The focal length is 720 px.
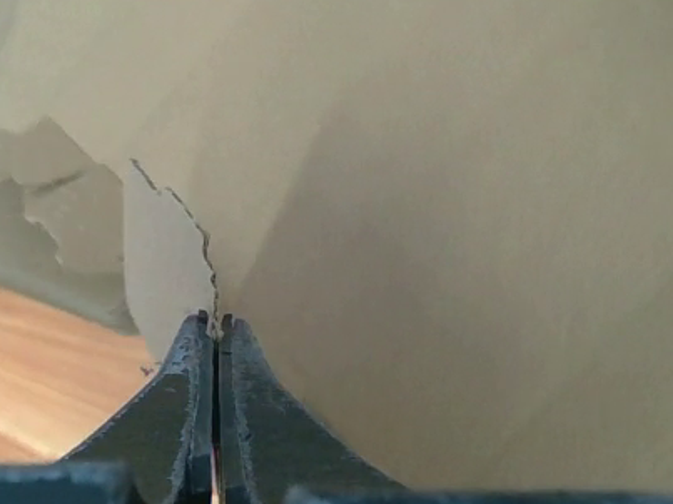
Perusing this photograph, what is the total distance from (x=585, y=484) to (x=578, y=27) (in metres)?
0.166

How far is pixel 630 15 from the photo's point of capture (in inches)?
11.00

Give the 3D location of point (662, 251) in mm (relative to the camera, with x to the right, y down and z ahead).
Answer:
(112, 0, 273)

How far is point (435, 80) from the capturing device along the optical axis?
295 millimetres

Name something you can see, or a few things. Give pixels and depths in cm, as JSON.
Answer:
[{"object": "paper box", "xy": [289, 176], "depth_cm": 31.1}]

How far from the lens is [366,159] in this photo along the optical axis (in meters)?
0.299

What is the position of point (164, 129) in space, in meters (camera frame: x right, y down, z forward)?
(-0.084, -0.059, 0.340)

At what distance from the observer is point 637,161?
275mm

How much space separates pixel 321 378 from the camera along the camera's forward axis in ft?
0.982

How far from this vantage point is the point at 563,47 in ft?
0.933

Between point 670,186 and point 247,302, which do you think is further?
point 247,302

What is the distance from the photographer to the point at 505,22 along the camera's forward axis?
0.293 metres

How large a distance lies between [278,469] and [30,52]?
1.173 feet

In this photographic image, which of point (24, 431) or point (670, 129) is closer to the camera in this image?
point (670, 129)

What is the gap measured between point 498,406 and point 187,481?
0.734ft

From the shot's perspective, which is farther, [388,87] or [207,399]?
[388,87]

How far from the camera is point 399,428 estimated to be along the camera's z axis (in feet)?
0.948

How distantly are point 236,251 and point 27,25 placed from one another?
18.3 cm
